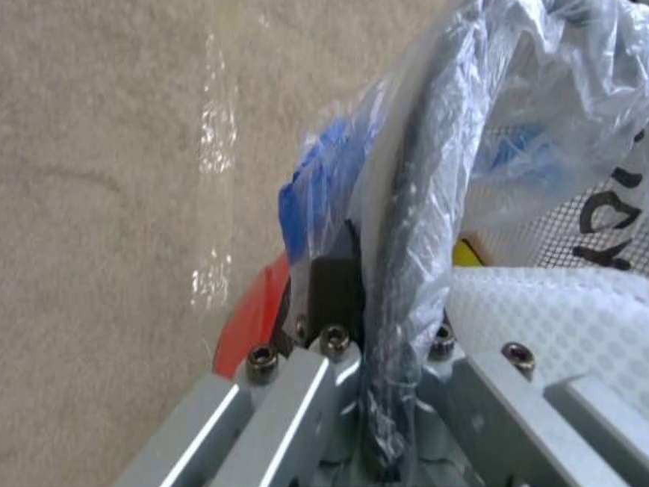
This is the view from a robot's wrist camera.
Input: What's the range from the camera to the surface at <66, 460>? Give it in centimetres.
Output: Approx. 31.1 cm.
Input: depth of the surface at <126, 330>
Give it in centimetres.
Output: Approx. 35.7 cm.
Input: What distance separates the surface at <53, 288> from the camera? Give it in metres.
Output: Approx. 0.328 m.
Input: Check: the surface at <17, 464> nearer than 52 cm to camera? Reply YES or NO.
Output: YES.
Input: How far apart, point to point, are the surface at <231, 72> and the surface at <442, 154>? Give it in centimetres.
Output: Approx. 43.8 cm.
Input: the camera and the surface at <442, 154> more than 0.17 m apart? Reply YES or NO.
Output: NO.
